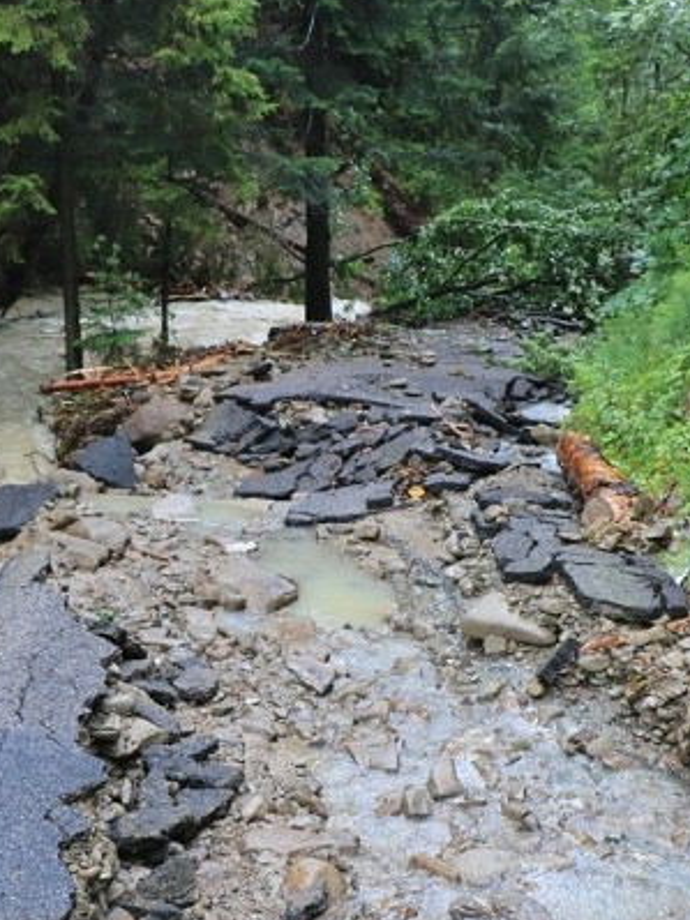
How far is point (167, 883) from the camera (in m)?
3.81
